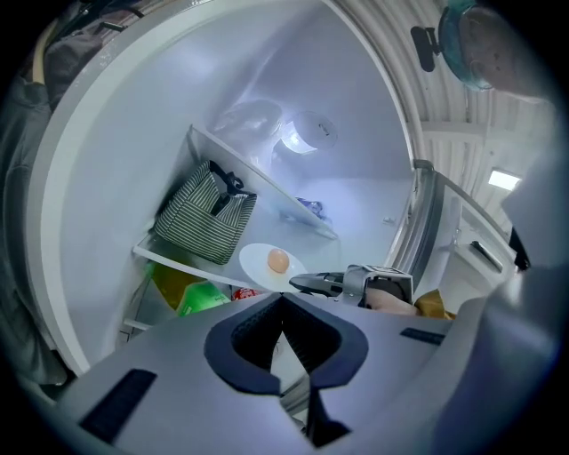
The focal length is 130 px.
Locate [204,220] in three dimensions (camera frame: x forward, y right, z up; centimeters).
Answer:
(23.4, -15.1, 1.3)

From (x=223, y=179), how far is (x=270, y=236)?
389 mm

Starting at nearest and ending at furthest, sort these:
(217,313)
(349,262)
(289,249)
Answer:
(217,313) → (349,262) → (289,249)

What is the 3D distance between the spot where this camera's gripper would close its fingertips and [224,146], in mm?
203

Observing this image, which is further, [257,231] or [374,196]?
[257,231]

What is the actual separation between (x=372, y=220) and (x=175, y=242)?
0.459m

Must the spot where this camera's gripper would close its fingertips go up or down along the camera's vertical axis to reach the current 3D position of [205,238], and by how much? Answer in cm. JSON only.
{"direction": "up", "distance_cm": 3.2}

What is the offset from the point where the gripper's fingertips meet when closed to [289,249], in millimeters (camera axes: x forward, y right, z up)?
(399, 16, -29)

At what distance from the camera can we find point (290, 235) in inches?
21.09

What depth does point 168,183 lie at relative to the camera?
0.201 m

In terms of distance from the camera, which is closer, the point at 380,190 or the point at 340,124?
the point at 340,124

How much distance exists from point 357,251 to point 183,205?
1.332 ft

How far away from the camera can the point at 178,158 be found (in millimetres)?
179

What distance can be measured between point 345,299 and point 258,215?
46.6cm

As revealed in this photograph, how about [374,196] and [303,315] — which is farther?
[374,196]

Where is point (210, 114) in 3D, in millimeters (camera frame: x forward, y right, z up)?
(183, -133, 208)

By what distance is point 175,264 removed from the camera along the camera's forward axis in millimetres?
183

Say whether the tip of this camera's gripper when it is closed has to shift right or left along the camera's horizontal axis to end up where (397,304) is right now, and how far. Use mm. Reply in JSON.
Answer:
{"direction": "right", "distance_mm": 123}

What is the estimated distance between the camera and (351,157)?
33.6cm

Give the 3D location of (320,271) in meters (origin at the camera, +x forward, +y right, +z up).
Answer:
(0.377, 0.110, -0.129)

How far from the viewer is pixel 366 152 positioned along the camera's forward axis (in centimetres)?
28.6

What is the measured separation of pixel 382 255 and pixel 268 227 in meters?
0.446

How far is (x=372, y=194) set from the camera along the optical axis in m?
0.345

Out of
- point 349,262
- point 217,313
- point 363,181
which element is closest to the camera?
point 217,313

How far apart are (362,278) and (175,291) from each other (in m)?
0.383

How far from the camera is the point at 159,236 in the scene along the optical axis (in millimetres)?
202

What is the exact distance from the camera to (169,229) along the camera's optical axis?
0.671 feet
